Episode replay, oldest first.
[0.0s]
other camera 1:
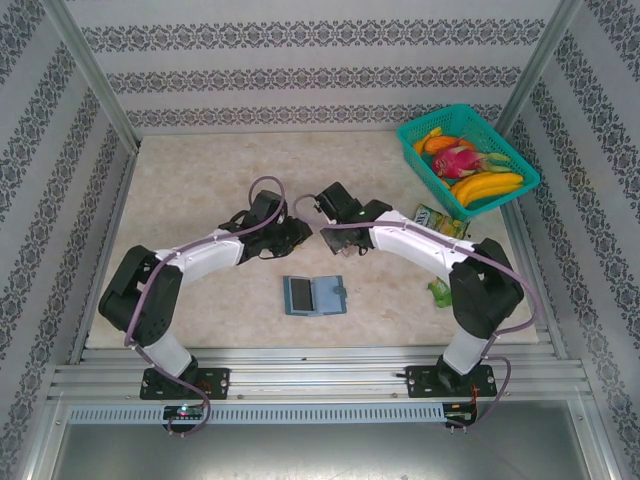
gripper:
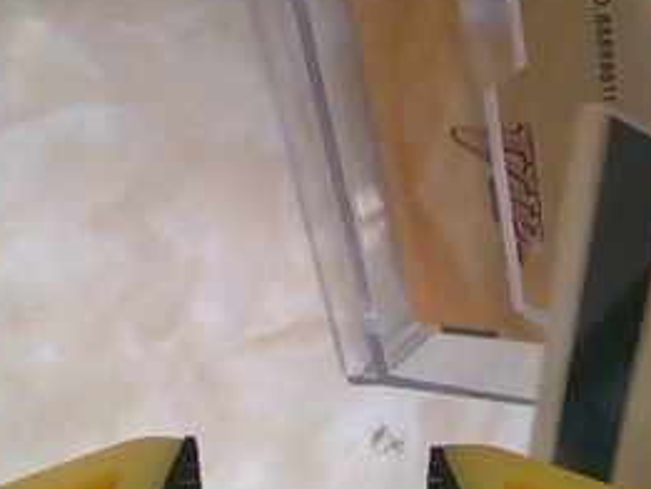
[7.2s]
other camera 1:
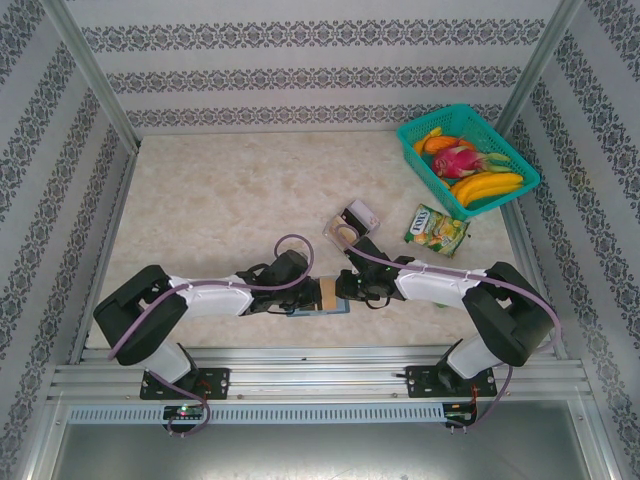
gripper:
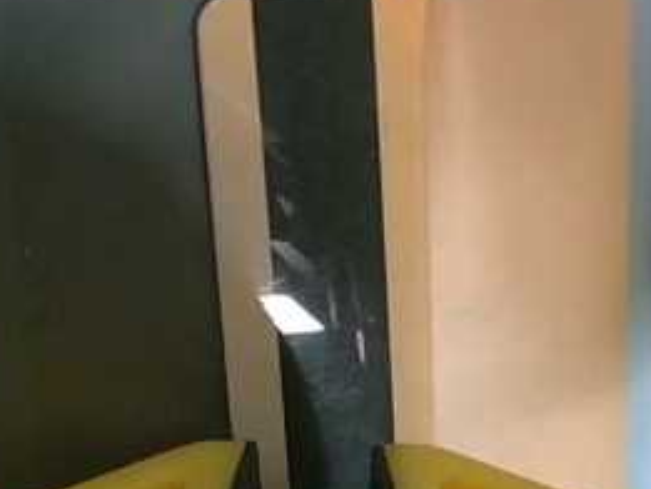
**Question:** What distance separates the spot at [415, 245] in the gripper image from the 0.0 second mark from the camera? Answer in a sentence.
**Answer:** The camera sees the spot at [415, 245] in the gripper image from the 0.0 second mark at a depth of 0.215 metres.

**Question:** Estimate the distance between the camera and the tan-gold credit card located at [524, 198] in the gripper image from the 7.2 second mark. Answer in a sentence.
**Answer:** The camera is separated from the tan-gold credit card located at [524, 198] in the gripper image from the 7.2 second mark by 0.113 metres.

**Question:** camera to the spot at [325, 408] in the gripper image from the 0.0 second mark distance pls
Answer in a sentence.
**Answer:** The estimated depth of the spot at [325, 408] in the gripper image from the 0.0 second mark from the camera is 0.227 metres.

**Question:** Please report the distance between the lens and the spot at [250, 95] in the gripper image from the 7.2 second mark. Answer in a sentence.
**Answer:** The photo places the spot at [250, 95] in the gripper image from the 7.2 second mark at a depth of 0.089 metres.

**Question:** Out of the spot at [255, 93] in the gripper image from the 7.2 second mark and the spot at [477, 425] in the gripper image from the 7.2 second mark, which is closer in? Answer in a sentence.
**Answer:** Between the spot at [255, 93] in the gripper image from the 7.2 second mark and the spot at [477, 425] in the gripper image from the 7.2 second mark, the lens is nearest to the spot at [255, 93] in the gripper image from the 7.2 second mark.

